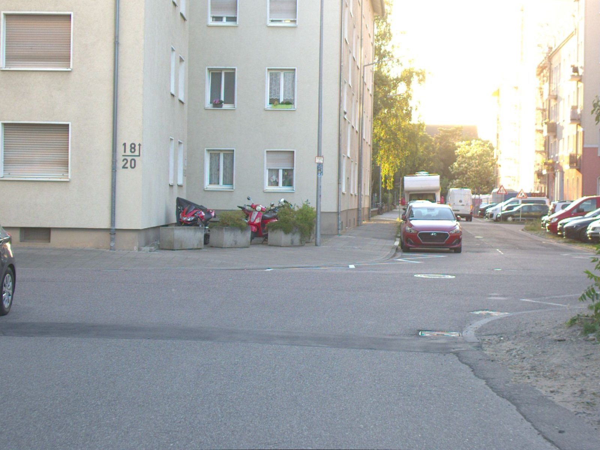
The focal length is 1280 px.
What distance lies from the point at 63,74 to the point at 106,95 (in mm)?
1206

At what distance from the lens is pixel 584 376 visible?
1174 cm

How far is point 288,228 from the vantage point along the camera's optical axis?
122 feet

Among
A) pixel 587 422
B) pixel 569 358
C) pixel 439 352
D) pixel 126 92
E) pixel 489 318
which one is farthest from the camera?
pixel 126 92

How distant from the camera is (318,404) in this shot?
10.2 meters

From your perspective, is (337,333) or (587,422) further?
(337,333)

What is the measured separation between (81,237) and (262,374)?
2152 cm

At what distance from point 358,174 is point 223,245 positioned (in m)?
19.4

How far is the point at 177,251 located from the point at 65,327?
18832 millimetres

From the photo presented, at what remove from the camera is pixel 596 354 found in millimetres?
12879

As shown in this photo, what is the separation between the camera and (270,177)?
48.9m

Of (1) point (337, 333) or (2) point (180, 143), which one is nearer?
(1) point (337, 333)

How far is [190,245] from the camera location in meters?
33.5

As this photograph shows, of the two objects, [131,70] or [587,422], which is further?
[131,70]

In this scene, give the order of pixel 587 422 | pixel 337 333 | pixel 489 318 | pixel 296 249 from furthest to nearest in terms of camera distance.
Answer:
pixel 296 249
pixel 489 318
pixel 337 333
pixel 587 422

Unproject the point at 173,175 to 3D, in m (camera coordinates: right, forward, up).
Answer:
(-3.61, 36.55, 1.39)

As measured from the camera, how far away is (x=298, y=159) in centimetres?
4904

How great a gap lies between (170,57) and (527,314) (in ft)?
63.4

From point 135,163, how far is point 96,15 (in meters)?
3.81

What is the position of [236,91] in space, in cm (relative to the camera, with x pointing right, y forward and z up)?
(-242, 4929, 509)

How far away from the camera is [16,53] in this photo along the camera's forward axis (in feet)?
107

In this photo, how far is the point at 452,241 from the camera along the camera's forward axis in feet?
125

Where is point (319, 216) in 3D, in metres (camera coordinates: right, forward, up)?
(0.63, 40.61, 0.25)
